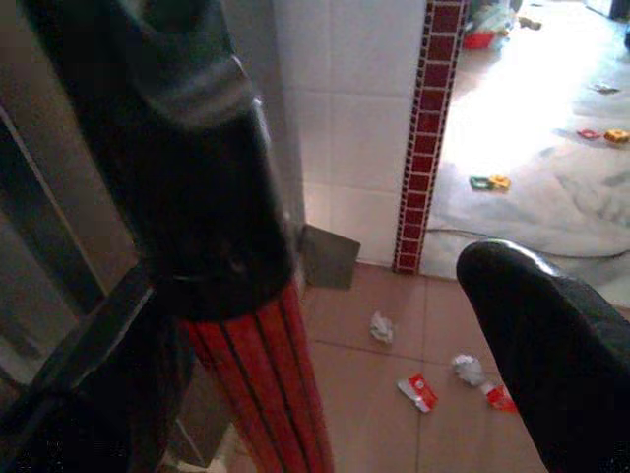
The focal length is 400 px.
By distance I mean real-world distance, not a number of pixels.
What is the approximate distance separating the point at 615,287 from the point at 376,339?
642 millimetres

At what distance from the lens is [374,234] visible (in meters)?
1.05

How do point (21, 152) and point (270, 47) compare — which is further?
point (270, 47)

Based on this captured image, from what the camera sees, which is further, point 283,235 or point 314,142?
point 314,142

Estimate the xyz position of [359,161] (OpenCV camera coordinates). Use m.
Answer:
(0.101, -0.166, 0.942)

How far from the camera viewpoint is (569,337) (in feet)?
0.21

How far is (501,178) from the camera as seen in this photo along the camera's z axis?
1.43 metres

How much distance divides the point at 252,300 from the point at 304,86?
875 millimetres

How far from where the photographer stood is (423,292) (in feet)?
3.38

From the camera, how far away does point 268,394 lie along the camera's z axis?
7.6cm

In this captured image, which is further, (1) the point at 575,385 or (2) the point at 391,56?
(2) the point at 391,56

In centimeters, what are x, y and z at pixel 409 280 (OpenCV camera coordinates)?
(24.6, 12.7, 106.1)

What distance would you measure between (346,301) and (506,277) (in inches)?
37.05

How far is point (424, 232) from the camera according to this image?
1.00m

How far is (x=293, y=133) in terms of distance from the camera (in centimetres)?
94.1

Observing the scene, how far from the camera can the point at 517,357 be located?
0.08 metres

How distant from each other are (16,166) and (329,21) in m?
0.65

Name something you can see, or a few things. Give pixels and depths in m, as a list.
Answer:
- handle [257,384]: 0.074 m
